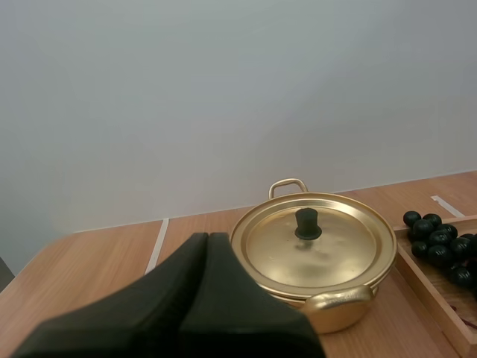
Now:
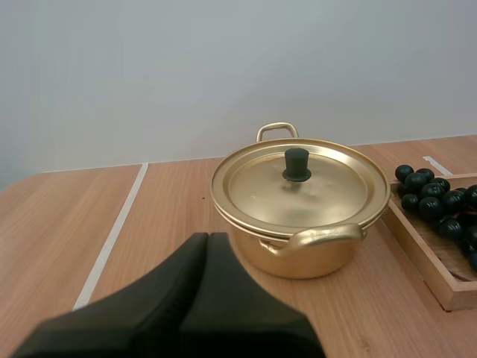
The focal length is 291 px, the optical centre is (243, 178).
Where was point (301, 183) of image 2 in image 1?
[313, 241]
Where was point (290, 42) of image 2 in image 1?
[292, 102]
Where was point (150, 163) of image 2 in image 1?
[170, 218]
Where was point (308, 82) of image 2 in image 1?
[313, 135]
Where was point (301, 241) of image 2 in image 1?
[316, 304]
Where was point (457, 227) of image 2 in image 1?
[468, 275]
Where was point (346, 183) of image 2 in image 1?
[355, 238]
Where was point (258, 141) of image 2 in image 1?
[270, 198]
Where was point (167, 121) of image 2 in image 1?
[185, 180]
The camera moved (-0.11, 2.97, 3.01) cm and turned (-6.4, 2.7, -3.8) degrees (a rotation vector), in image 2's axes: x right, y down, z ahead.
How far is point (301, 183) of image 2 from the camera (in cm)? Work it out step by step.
In image 1: (313, 241)
Lens distortion: small
Corrected for the turn = (313, 241) rotated by (6.4, -2.7, 3.8) degrees = (294, 211)
Shift in y = 211 - 183 = 28 px
Pixels from centre = 211 - 178 = 33 px
Depth = (focal length × move down - pixels from centre × move ahead) / shift = (291 × 2.97 - 33 × 3.01) / 28 = (864.27 - 99.33) / 28 = 764.94 / 28 = 27.3 cm
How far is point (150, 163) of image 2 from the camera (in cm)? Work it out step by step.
In image 1: (170, 218)
Lens distortion: small
Corrected for the turn = (170, 218) rotated by (6.4, -2.7, 3.8) degrees = (154, 180)
Shift in y = 180 - 163 = 17 px
Pixels from centre = 180 - 178 = 2 px
Depth = (focal length × move down - pixels from centre × move ahead) / shift = (291 × 2.97 - 2 × 3.01) / 17 = (864.27 - 6.02) / 17 = 858.25 / 17 = 50.5 cm
